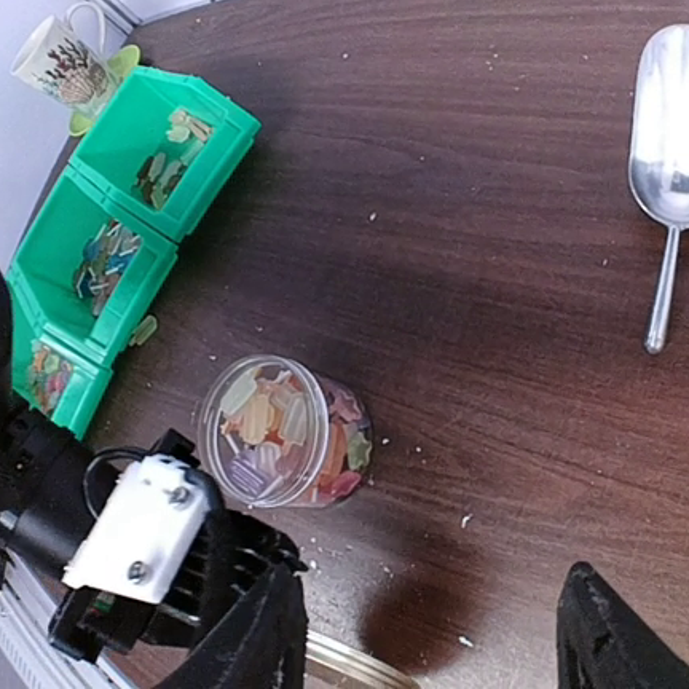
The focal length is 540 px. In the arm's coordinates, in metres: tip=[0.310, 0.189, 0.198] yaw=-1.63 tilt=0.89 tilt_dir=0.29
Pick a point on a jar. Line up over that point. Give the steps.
Jar: pixel (286, 433)
Where the gripper would land: (571, 543)
Gap right in the picture ≈ -0.139 m
Gap up in the picture ≈ 0.062 m
Picture right, in the arm's axes = (cos(yaw), sin(yaw)) = (cos(-1.63), sin(-1.63)) = (-0.059, -0.998)
Picture up, in the arm's axes = (-sin(yaw), cos(yaw)) = (0.998, -0.059)
Move = gap right × picture right + gap up × picture up = -0.139 × (-0.059, -0.998) + 0.062 × (0.998, -0.059) = (0.070, 0.135) m
New position = tip + move = (0.310, 0.189) + (0.070, 0.135) = (0.380, 0.324) m
Distance to move = √(0.070² + 0.135²) = 0.152 m
Lined up already (within 0.02 m)? 0.152 ≥ 0.02, so no
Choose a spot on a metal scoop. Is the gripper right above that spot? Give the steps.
Metal scoop: pixel (683, 166)
Where the gripper would land: (571, 543)
Gap right in the picture ≈ 0.086 m
Gap up in the picture ≈ 0.176 m
Picture right, in the arm's axes = (cos(yaw), sin(yaw)) = (cos(-1.63), sin(-1.63)) = (-0.059, -0.998)
Picture up, in the arm's axes = (-sin(yaw), cos(yaw)) = (0.998, -0.059)
Move = gap right × picture right + gap up × picture up = 0.086 × (-0.059, -0.998) + 0.176 × (0.998, -0.059) = (0.171, -0.096) m
New position = tip + move = (0.310, 0.189) + (0.171, -0.096) = (0.481, 0.093) m
Distance to move = √(0.171² + (-0.096)²) = 0.196 m
Lined up (within 0.02 m)? 0.196 ≥ 0.02, so no
